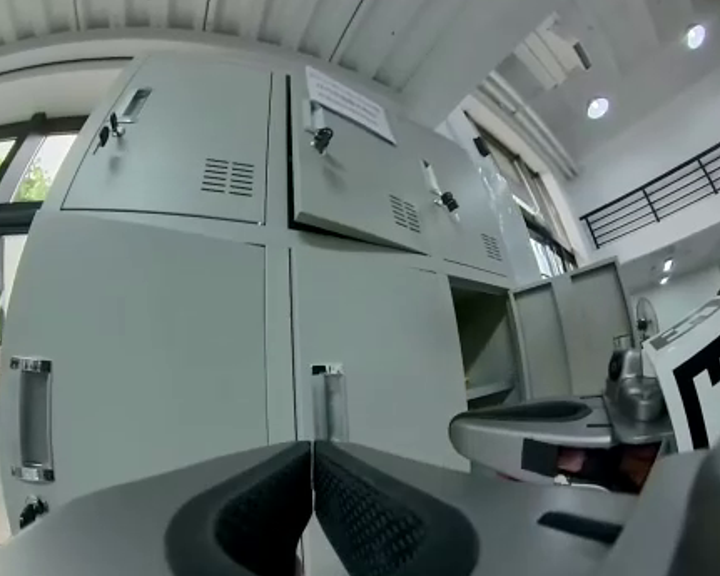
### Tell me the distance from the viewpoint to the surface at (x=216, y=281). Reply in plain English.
Relative to the camera, the surface at (x=216, y=281) sits at a depth of 24.0 centimetres.

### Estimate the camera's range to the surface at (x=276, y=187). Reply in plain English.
From the look of it, the surface at (x=276, y=187) is 33.6 centimetres from the camera.

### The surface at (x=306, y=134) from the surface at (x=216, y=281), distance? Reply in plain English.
Taking depth into account, the surface at (x=306, y=134) and the surface at (x=216, y=281) are 27.1 centimetres apart.

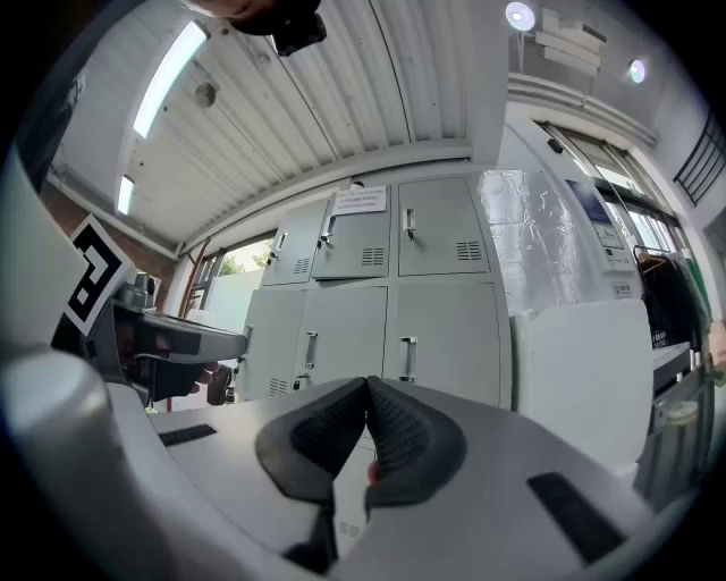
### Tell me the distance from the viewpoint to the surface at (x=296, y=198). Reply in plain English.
Relative to the camera, the surface at (x=296, y=198) sits at a depth of 172.8 centimetres.

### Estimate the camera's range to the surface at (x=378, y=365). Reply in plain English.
From the look of it, the surface at (x=378, y=365) is 42.4 centimetres from the camera.

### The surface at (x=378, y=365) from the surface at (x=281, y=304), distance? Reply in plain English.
Taking depth into account, the surface at (x=378, y=365) and the surface at (x=281, y=304) are 40.4 centimetres apart.

